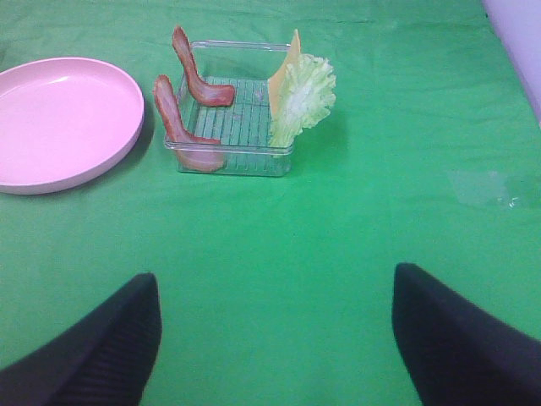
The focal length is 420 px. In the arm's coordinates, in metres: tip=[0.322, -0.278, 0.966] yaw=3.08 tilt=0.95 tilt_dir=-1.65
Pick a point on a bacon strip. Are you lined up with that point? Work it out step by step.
Bacon strip: at (209, 95)
Going straight down, the gripper lands: below the image
Error right in the image ≈ -0.061 m
Error up in the image ≈ 0.352 m
Image right, in the arm's axes = (cos(yaw), sin(yaw)) = (cos(3.08), sin(3.08)) = (-0.998, 0.062)
Image up, in the arm's axes = (-sin(yaw), cos(yaw)) = (-0.062, -0.998)
Move = error right * image right + error up * image up = -0.061 * (-0.998, 0.062) + 0.352 * (-0.062, -0.998) = (0.039, -0.355) m
New position = tip + move = (0.322, -0.278) + (0.039, -0.355) = (0.361, -0.633) m
Distance to move = sqrt(0.039^2 + (-0.355)^2) = 0.357 m
Lined up (within 0.02 m)? 0.357 >= 0.02, so no
